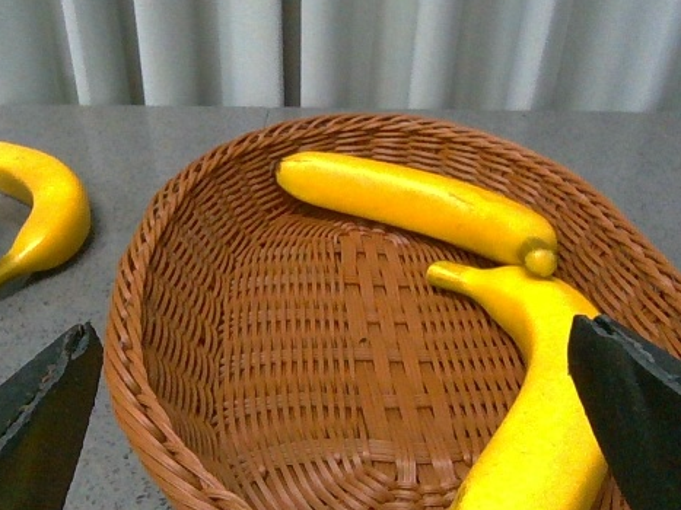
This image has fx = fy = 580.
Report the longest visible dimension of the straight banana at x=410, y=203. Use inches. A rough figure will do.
7 in.

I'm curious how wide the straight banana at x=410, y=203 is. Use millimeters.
39 mm.

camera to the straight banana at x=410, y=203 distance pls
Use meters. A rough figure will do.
0.37 m.

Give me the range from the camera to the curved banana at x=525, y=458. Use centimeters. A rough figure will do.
21 cm.

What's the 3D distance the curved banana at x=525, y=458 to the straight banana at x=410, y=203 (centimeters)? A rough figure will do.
19 cm.

